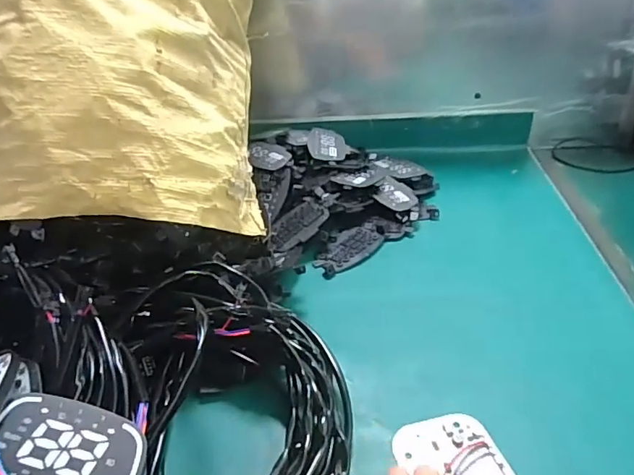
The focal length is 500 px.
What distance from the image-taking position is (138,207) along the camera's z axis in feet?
1.66

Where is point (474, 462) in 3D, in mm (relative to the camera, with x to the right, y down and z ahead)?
(128, 186, 434)

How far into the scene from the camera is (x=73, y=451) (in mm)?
332

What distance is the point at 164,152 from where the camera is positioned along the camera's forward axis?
20.39 inches

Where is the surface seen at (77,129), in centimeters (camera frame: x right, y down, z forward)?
(-24.6, -11.1, 49.5)

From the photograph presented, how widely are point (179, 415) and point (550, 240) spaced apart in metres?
0.51

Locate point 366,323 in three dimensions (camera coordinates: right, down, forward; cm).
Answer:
(5.5, 9.8, 58.5)

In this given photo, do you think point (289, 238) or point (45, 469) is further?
point (289, 238)

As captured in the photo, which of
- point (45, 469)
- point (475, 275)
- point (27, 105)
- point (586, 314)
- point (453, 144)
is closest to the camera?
point (45, 469)

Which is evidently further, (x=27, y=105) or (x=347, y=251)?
(x=347, y=251)

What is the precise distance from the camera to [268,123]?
2.951 ft

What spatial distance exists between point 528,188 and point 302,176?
363 mm

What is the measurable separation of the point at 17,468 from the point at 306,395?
8.92 inches

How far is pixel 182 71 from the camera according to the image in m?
0.55

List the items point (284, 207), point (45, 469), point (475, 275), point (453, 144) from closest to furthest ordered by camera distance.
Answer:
1. point (45, 469)
2. point (475, 275)
3. point (284, 207)
4. point (453, 144)

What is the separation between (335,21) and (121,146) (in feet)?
5.25

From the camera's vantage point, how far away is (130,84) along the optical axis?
1.661ft

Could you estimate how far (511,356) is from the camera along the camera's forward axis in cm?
54.7

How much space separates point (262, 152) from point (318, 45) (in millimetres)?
1331

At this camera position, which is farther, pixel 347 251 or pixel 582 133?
pixel 582 133

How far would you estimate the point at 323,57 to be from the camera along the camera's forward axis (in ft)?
6.43

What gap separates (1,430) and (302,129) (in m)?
0.67

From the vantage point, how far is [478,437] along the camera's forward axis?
1.477 feet
